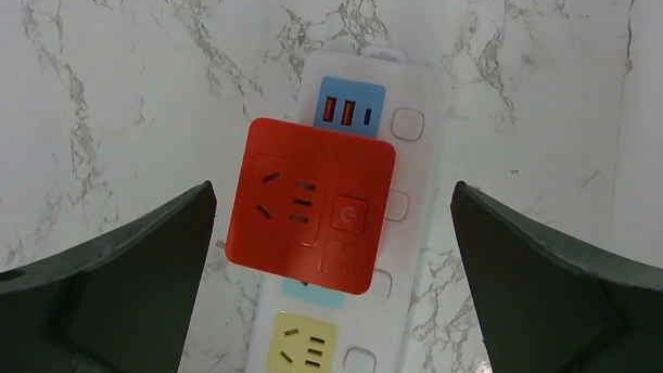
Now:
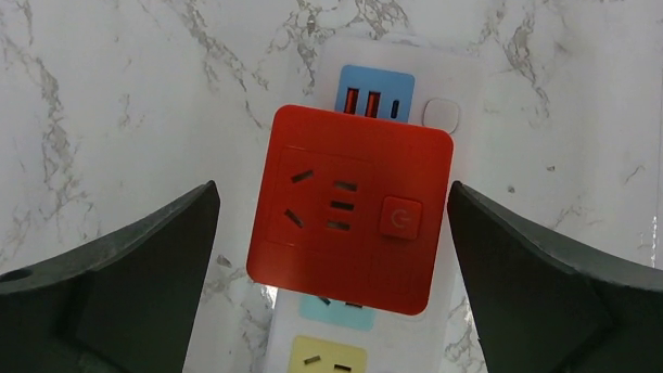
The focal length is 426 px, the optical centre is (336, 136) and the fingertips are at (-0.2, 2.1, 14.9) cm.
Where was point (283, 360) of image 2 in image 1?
[267, 331]
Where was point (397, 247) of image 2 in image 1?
[346, 239]
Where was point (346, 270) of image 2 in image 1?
[306, 256]
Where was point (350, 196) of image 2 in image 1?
[309, 195]
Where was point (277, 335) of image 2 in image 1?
[262, 310]
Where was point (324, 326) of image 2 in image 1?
[302, 304]
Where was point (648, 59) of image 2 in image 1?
[609, 72]
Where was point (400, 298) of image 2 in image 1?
[349, 281]
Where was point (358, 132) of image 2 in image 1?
[317, 142]
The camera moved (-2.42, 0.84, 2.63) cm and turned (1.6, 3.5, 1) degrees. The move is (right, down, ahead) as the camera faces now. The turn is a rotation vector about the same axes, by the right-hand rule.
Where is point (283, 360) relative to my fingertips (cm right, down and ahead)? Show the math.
In image 1: (267, 331)
Lens distortion: small
Corrected for the turn = (267, 331) rotated by (-1.6, -3.5, -1) degrees = (242, 349)
Parallax in x = 242 − 283 = -41 px
Pixels from centre = 242 − 336 = -94 px
Depth = (focal length × move right − pixels from centre × move ahead) / parallax = (426 × (-2.42) − (-94) × 2.63) / (-41) = (-1030.92 − (-247.22)) / (-41) = -783.7 / (-41) = 19.1 cm
Right of the camera ≈ -2.4 cm
Down from the camera ≈ 10.2 cm
Offset = (right, down, depth) − fingertips = (-2.4, 10.2, 19.1) − (-0.2, 2.1, 14.9) = (-2.2, 8.1, 4.2) cm
Between the fingers? no
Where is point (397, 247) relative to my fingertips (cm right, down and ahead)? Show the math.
In image 1: (346, 239)
Lens distortion: small
Corrected for the turn = (346, 239) rotated by (-1.6, -3.5, -1) degrees = (322, 252)
Parallax in x = 322 − 397 = -75 px
Pixels from centre = 322 − 336 = -14 px
Depth = (focal length × move right − pixels from centre × move ahead) / parallax = (426 × (-2.42) − (-14) × 2.63) / (-75) = (-1030.92 − (-36.82)) / (-75) = -994.1 / (-75) = 13.3 cm
Right of the camera = (x − centre x) × depth / focal length = (397 − 336) × 13.3 / 426 = 1.9 cm
Down from the camera = (y − centre y) × depth / focal length = (247 − 136) × 13.3 / 426 = 3.5 cm
Offset = (right, down, depth) − fingertips = (1.9, 3.5, 13.3) − (-0.2, 2.1, 14.9) = (2.1, 1.4, -1.6) cm
Between the fingers? maybe
